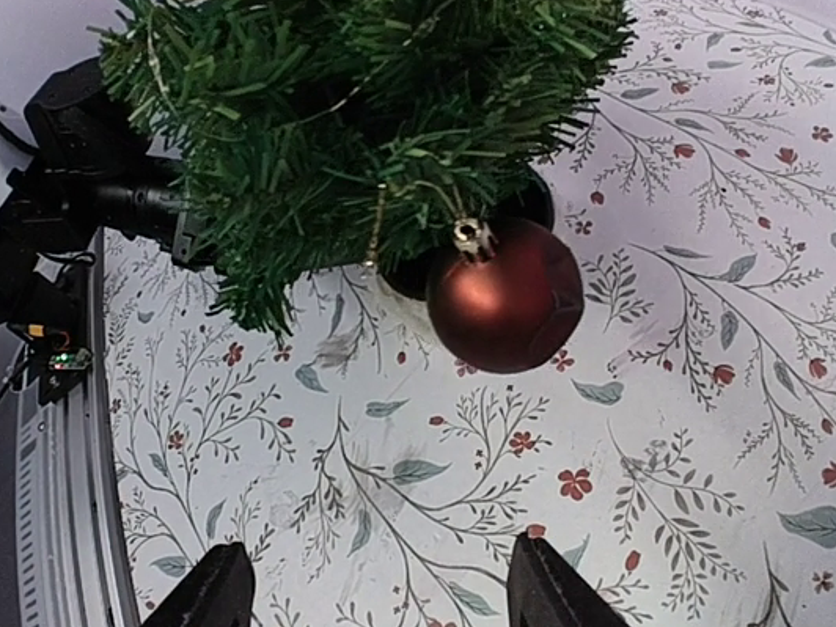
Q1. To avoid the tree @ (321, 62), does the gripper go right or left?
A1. Right.

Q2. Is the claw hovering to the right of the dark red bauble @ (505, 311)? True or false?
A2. False.

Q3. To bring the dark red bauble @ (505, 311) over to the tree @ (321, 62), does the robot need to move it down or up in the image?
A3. Up.

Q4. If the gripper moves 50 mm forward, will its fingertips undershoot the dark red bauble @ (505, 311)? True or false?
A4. True.

